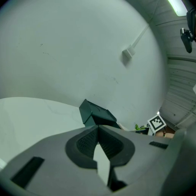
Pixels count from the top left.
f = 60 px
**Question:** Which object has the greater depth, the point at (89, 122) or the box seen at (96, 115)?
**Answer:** That would be the box seen at (96, 115).

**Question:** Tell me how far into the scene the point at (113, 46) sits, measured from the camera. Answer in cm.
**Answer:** I'd say 33.3 centimetres.

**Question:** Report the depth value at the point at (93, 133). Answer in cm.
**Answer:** I'd say 8.5 centimetres.

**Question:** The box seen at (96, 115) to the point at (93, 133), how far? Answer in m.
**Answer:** That's roughly 0.205 metres.

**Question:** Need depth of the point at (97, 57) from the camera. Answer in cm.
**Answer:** Around 33.3 centimetres.

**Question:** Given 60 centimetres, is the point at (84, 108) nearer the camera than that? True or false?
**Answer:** true

